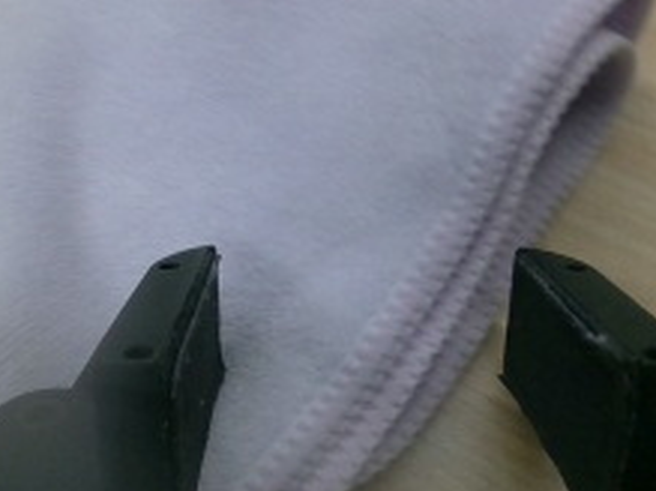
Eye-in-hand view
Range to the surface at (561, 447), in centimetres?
8.1 centimetres.
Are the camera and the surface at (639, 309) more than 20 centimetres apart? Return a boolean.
False
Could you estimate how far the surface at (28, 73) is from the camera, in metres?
0.159 metres.
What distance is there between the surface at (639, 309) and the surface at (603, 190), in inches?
2.3 inches.
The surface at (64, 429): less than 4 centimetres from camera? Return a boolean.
False
